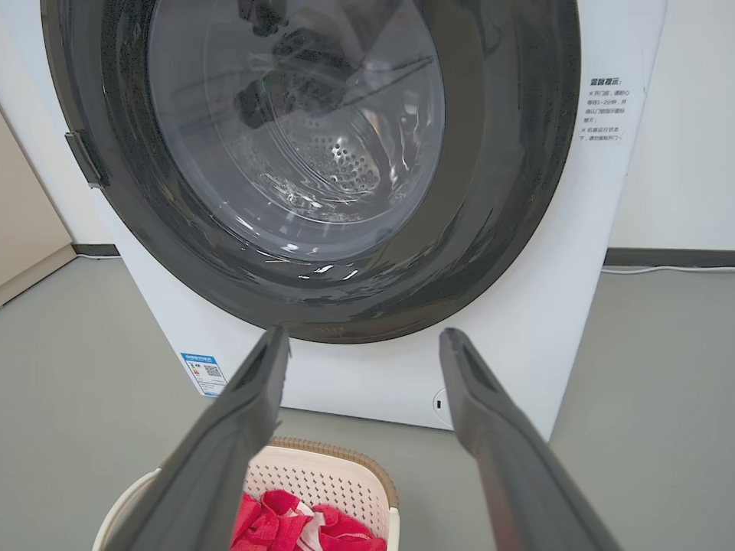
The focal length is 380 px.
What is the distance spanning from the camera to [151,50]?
16.37 inches

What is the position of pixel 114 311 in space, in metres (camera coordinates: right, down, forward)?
(-0.744, 0.104, 1.091)

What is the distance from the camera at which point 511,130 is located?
1.177 feet

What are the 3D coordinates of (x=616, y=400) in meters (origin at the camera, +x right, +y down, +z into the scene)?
(0.412, 0.207, 0.621)

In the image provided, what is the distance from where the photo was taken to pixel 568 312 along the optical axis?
48.3 centimetres

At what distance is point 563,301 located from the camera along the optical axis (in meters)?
0.476

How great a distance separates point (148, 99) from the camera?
1.452ft

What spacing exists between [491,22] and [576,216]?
0.209 meters

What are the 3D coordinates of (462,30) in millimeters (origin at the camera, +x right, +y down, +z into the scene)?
(77, -199, 326)

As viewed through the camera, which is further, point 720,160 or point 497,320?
point 720,160

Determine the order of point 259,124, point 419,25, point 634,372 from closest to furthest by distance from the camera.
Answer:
point 419,25 < point 259,124 < point 634,372

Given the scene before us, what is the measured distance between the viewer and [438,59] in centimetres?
34.2

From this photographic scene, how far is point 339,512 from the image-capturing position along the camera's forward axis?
1.651ft

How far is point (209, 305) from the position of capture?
58.0 cm

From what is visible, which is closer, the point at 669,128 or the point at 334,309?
the point at 334,309

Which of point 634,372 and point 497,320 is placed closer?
point 497,320

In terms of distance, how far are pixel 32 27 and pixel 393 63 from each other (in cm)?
39.2

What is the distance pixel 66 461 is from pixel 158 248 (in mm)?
501

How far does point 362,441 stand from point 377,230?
390 mm

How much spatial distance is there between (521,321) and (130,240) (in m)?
0.562

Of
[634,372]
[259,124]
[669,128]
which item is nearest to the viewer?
[259,124]

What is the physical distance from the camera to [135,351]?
91.3 centimetres

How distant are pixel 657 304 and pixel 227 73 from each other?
872 mm
